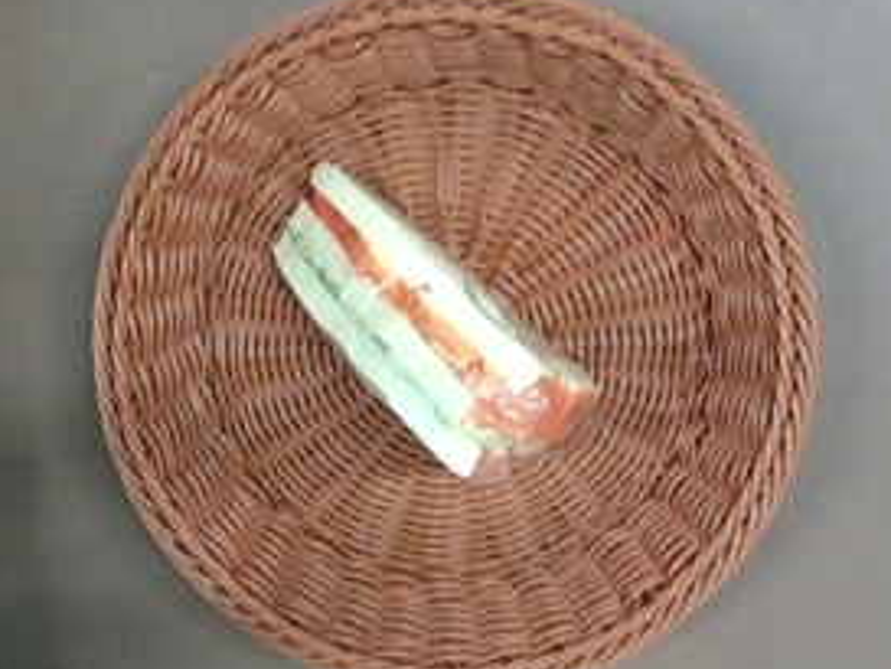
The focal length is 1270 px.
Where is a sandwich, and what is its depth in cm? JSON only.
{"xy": [425, 327], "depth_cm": 46.8}
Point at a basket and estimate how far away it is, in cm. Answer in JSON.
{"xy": [657, 203], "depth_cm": 54.3}
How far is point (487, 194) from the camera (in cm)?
53.9
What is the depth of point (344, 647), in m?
0.54
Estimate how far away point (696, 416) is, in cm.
55.3
